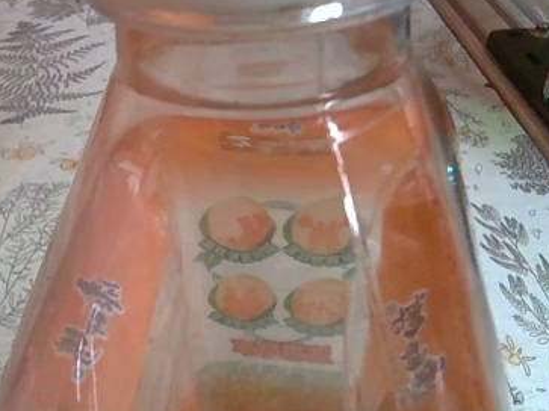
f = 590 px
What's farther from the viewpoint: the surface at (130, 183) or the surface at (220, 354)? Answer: the surface at (130, 183)
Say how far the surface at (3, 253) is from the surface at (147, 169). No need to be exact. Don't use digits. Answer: three inches
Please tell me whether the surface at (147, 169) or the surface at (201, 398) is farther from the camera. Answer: the surface at (147, 169)
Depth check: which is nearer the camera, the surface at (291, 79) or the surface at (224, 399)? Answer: the surface at (224, 399)
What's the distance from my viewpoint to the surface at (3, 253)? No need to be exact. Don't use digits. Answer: eleven inches
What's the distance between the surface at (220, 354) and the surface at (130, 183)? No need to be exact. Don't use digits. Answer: four inches
